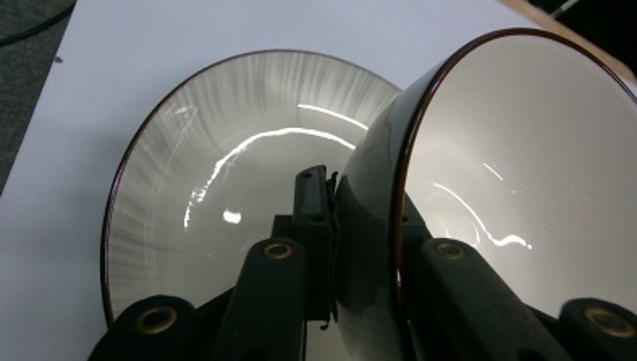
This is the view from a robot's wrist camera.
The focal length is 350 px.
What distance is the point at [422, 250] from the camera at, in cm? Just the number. 7.3
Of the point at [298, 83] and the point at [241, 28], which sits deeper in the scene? point at [241, 28]
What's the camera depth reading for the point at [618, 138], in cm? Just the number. 14.5
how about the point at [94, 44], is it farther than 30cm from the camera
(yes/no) no
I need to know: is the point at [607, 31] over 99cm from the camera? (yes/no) yes
